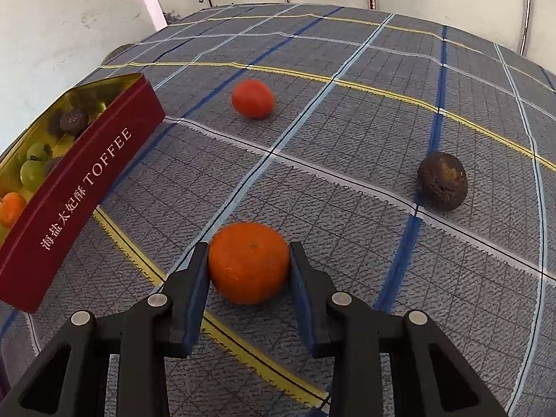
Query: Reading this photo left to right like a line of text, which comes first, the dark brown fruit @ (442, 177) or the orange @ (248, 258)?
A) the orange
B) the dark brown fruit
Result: A
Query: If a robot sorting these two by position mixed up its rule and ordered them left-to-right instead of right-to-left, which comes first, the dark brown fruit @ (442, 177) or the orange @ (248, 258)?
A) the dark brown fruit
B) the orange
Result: B
